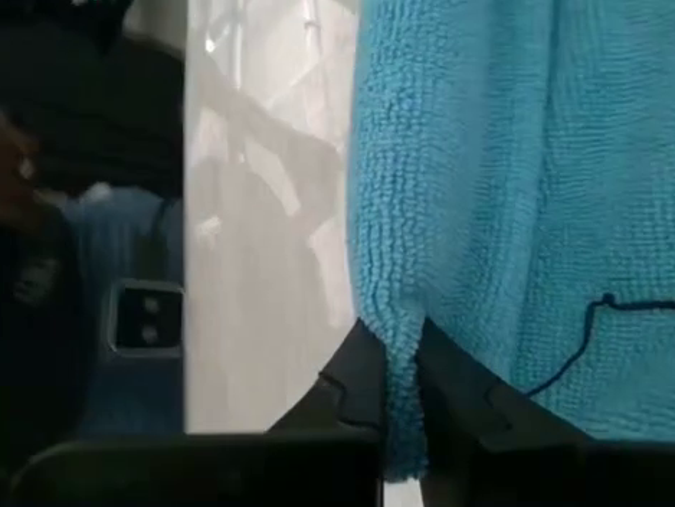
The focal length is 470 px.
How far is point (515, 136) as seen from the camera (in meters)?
0.118

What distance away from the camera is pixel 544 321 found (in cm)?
11.5

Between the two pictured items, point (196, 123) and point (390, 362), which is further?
point (196, 123)

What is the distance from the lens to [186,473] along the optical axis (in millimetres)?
35

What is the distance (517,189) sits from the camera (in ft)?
0.377

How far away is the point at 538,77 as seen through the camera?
0.119 meters

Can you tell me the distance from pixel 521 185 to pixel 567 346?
4.2 centimetres

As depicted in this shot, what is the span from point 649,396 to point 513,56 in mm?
90

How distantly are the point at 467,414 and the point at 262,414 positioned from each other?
16.9cm

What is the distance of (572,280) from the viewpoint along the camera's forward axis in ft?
0.375

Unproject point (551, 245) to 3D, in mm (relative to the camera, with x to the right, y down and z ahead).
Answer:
(56, -2, 117)

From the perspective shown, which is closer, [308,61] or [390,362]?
[390,362]

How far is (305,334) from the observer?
19.6cm

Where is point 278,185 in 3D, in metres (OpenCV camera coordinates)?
(-0.028, -0.033, 0.224)

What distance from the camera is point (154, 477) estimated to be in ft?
0.116

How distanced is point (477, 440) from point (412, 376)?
0.087ft

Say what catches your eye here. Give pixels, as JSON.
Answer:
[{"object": "loose dark thread", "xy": [587, 330]}]

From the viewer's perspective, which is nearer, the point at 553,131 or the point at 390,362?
the point at 390,362
